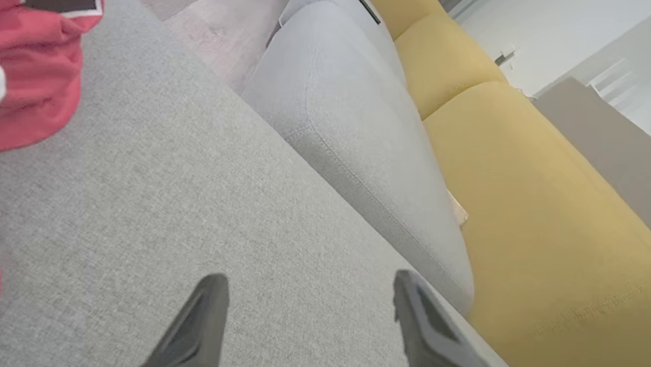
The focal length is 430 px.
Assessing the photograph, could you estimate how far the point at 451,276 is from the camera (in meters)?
0.81

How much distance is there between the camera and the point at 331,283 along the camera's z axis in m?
0.33

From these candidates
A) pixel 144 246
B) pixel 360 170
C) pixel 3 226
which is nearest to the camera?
pixel 3 226

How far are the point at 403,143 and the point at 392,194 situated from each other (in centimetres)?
24.9

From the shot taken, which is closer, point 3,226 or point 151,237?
point 3,226

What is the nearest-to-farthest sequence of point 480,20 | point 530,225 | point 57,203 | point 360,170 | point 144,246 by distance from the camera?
point 57,203 < point 144,246 < point 360,170 < point 530,225 < point 480,20

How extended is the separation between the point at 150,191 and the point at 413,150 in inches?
33.25

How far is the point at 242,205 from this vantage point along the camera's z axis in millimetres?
297

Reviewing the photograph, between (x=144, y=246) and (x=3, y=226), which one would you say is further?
(x=144, y=246)

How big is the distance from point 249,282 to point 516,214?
94.2 cm

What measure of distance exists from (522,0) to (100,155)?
9.984ft

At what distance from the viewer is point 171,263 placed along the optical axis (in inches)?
8.54

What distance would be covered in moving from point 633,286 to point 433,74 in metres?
1.41

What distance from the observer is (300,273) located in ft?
0.99

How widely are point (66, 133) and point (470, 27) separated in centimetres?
318.3

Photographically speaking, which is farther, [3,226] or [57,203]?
[57,203]

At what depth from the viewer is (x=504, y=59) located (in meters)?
2.37

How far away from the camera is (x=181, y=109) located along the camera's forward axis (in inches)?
12.48

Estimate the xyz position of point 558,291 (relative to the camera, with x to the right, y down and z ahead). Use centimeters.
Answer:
(45.3, 20.9, 81.9)

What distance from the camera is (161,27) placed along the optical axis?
38.9 centimetres

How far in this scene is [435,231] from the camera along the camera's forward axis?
822 mm

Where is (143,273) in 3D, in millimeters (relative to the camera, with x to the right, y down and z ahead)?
(-88, 43, 200)

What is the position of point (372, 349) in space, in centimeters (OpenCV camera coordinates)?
(3.6, 12.5, 31.0)
